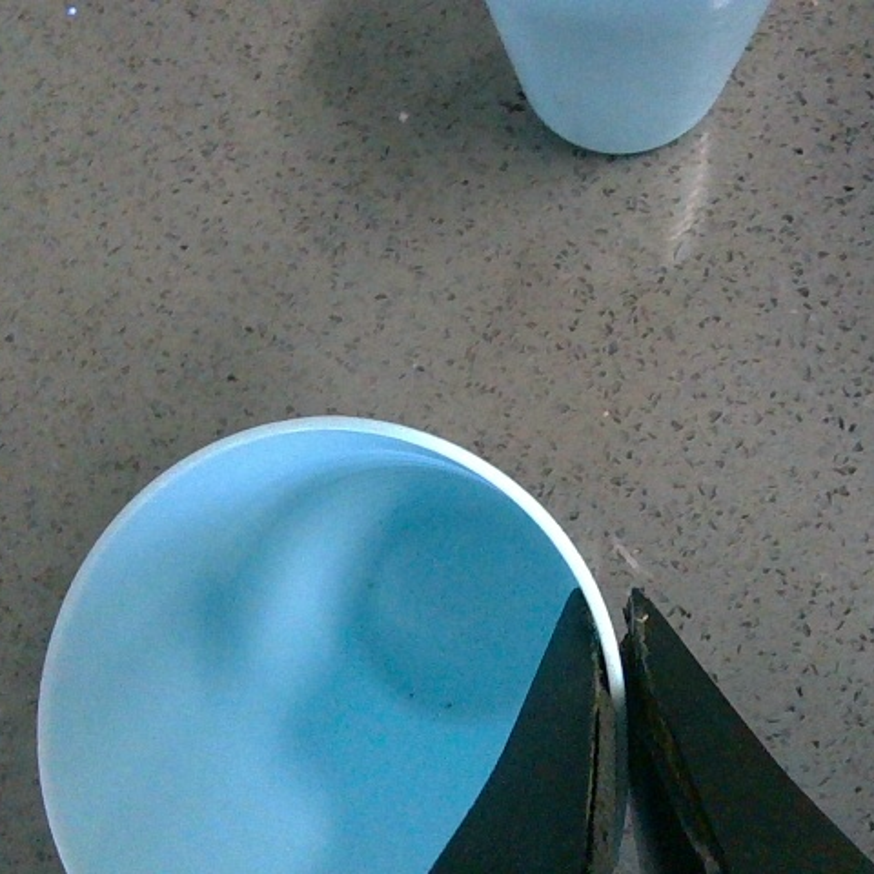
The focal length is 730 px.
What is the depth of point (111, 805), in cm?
9.7
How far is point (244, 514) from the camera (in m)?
0.117
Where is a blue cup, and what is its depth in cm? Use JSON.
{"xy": [310, 676], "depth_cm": 14.7}
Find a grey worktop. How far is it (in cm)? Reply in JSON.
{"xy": [219, 239], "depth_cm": 20.9}
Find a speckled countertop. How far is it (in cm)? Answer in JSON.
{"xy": [854, 328], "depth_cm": 18.8}
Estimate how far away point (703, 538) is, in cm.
18.7
